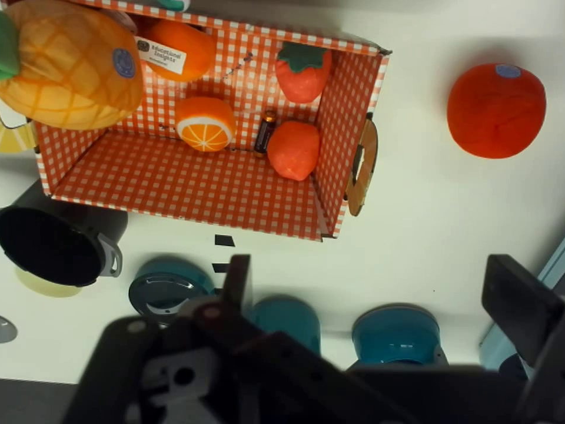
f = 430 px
Suppose the picture is rotated 270 degrees counterclockwise. Is the box located at (124,166) then in the top or bottom half? Format: JSON
=> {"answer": "top"}
Would nudging the red plush located at (498,100) rightward in the camera's view give it more room from the orange located at (205,119)? Format: JSON
=> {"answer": "yes"}
Suppose the pineapple plush located at (53,53) and the orange located at (205,119) traded spots. Would the pineapple plush located at (53,53) then be farther from the camera than the orange located at (205,119)? Format: JSON
=> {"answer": "yes"}
If a crop box centered on the red plush located at (498,100) were slid until it was centered on the pineapple plush located at (53,53), would it slide right or left? Format: JSON
=> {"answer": "left"}
Would pushing the orange located at (205,119) toward the pineapple plush located at (53,53) send it rightward in this image? Format: JSON
=> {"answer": "no"}
If this photo were rotated 90 degrees counterclockwise, would the box located at (124,166) end up nearer the bottom or top? Format: JSON
=> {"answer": "bottom"}
